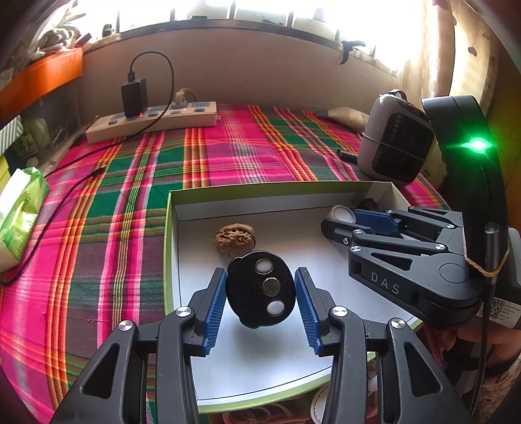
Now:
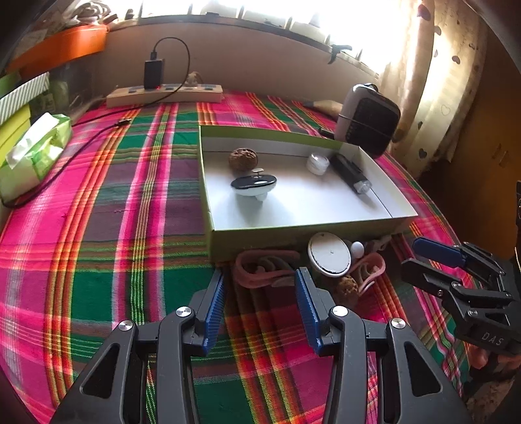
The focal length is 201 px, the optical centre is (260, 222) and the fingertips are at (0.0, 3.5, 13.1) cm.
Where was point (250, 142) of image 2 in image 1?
[245, 202]
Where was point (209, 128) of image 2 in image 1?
[188, 189]
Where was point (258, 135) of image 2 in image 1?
[256, 192]
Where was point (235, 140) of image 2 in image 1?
[224, 203]
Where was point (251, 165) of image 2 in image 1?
[246, 249]
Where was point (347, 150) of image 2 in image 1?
[376, 191]
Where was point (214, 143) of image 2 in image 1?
[195, 210]
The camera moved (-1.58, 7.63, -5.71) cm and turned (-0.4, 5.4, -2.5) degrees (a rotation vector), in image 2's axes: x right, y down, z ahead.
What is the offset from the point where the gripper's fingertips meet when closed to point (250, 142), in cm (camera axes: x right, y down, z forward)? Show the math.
Match in image 1: (245, 202)
Lens distortion: too large to triangulate
Depth ≈ 22.6 cm
Right of the camera ≈ -1.2 cm
Down from the camera ≈ -9.5 cm
From the fingertips = (right, down, depth) - fingertips = (-1.2, -9.5, 22.6) - (0.0, 3.5, 13.1) = (-1.2, -13.0, 9.5) cm
Between the fingers? no
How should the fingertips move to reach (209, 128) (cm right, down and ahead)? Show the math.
Match in image 1: (188, 189)
Lens distortion: too large to triangulate
Depth ≈ 19.8 cm
Right of the camera ≈ -5.6 cm
Down from the camera ≈ -10.2 cm
From the fingertips = (right, down, depth) - fingertips = (-5.6, -10.2, 19.8) - (0.0, 3.5, 13.1) = (-5.6, -13.7, 6.7) cm
Between the fingers? no
